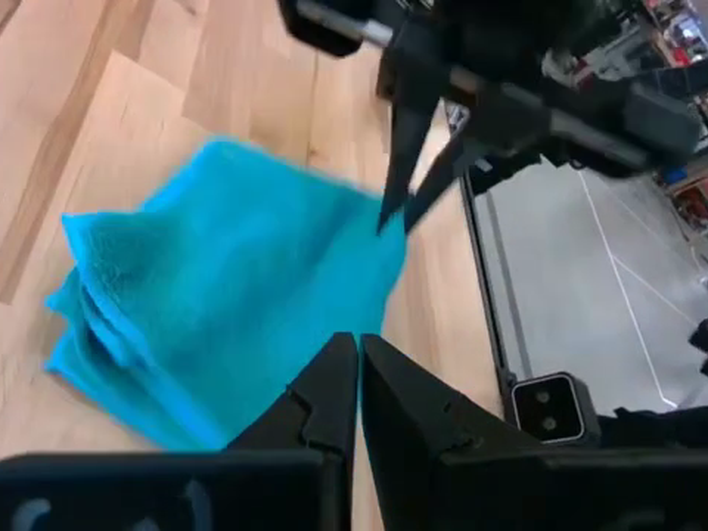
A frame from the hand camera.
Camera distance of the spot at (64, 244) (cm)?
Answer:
18.3 centimeters
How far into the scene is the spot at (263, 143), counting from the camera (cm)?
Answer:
29.5 centimeters
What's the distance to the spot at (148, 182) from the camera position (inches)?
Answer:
8.8 inches
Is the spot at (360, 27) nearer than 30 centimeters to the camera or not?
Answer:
yes
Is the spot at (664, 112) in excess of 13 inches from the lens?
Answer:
no
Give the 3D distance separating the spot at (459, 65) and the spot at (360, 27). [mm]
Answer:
49 millimeters
